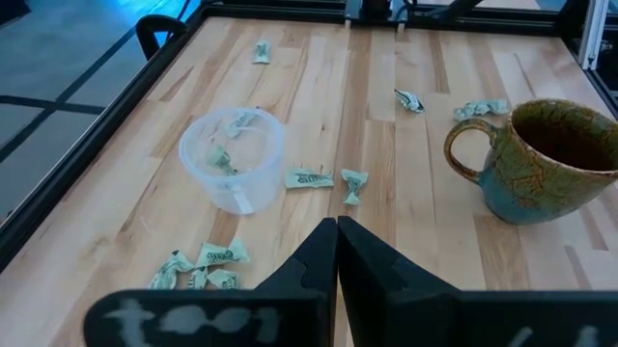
1. Tell me whether the glazed mug at (550, 168) sits left of the fingers.
no
2. Question for the scene: gripper goes 32 cm ahead in its facing direction — is the glazed mug at (550, 168) still beyond it?
no
